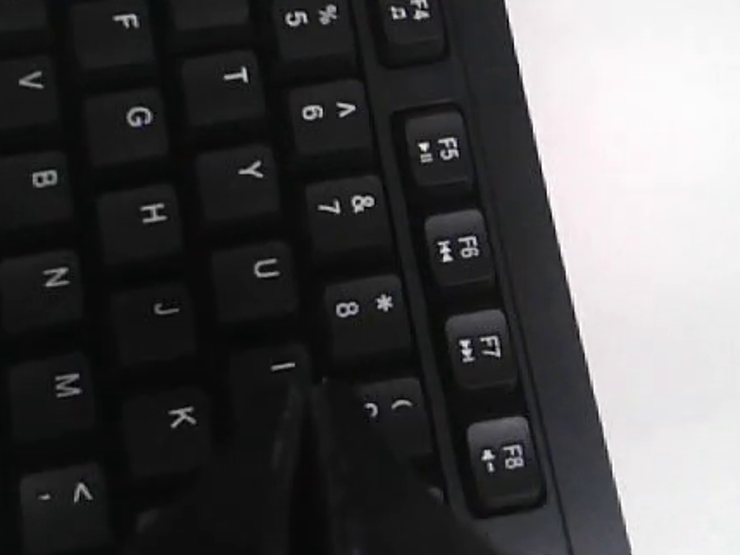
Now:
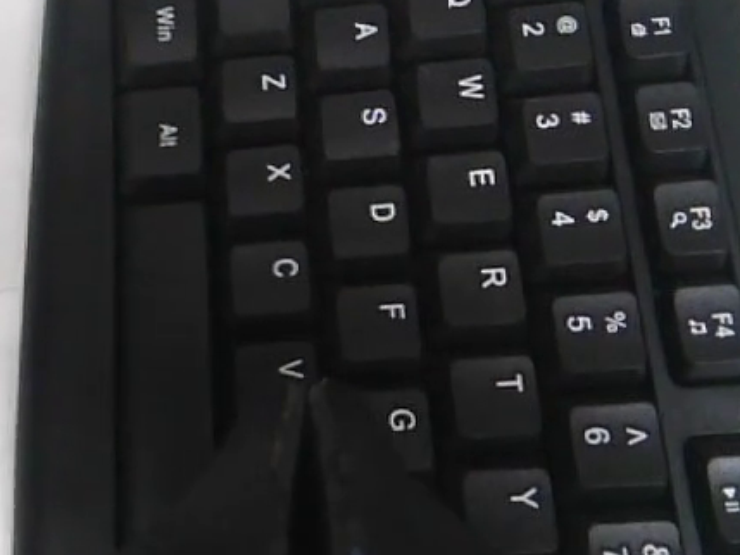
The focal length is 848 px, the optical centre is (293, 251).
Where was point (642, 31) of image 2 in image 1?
out of view
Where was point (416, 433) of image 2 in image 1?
[152, 125]
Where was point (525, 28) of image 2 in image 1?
out of view
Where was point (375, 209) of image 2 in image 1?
out of view
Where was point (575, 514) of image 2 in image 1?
[295, 179]
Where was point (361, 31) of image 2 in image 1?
out of view
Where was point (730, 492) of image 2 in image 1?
[425, 145]
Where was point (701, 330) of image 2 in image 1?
[399, 12]
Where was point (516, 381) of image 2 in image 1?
[240, 71]
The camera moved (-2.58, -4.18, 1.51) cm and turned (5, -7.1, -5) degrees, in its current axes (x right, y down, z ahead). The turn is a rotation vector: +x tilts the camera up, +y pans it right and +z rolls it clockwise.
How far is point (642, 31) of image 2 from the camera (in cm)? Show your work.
Same point in image 1: out of view, so can't triangulate
Depth by eye ≈ 16.0 cm
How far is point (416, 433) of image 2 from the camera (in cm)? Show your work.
Same point in image 1: (152, 125)
Lens distortion: small
With the camera's turn undone = (152, 125) rotated by (-5, 7.1, 5) degrees = (267, 194)
Shift in y = 194 - 433 = -239 px
Pixels from centre = 194 - 251 = -57 px
Depth = (focal length × move down - pixels from centre × move ahead) / shift = (848 × (-4.18) - (-57) × 1.51) / (-239) = (-3544.64 - (-86.07)) / (-239) = -3458.57 / (-239) = 14.5 cm
